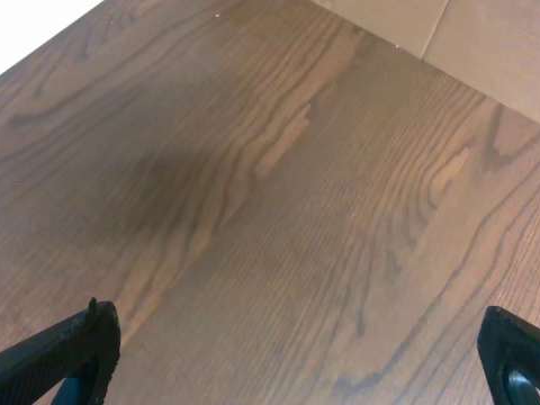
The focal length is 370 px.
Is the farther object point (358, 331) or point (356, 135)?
point (356, 135)

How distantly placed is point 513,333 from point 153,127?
1.443ft

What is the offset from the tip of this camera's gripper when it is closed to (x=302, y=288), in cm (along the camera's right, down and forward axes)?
(2.6, 5.3, 27.5)

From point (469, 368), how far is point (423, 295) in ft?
0.256

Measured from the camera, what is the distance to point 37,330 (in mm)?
365

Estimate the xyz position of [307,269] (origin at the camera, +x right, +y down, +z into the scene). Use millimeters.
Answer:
(40, 69, 377)

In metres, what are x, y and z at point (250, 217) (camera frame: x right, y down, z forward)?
(-0.021, 0.017, 0.402)

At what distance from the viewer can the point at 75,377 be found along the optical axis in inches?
3.41

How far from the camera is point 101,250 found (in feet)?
1.292

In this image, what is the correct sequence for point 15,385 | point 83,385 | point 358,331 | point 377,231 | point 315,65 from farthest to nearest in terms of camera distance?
point 315,65 → point 377,231 → point 358,331 → point 83,385 → point 15,385

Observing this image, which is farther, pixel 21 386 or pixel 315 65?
pixel 315 65

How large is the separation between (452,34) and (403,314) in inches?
13.29

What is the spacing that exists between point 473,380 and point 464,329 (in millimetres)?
47

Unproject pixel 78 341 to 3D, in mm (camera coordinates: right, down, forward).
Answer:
(-41, 30, 81)

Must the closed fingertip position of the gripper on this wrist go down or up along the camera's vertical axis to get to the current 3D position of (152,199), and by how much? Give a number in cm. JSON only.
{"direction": "up", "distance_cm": 3.8}

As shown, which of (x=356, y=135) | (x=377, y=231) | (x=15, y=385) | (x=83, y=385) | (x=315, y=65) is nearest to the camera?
(x=15, y=385)

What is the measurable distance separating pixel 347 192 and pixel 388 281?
107 mm

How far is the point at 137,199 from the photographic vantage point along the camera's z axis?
416mm

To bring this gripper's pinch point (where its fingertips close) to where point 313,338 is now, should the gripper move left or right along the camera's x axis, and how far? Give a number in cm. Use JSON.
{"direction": "right", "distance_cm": 3.5}

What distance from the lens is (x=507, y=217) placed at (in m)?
0.391

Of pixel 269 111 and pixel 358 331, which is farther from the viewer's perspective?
pixel 269 111

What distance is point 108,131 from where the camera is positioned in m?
0.453

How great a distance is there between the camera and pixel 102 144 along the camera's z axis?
44.5cm

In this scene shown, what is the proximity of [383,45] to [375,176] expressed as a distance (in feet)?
0.677

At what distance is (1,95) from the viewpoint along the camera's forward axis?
48.3cm

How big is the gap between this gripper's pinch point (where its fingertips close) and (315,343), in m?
0.276

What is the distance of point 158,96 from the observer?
0.472 metres
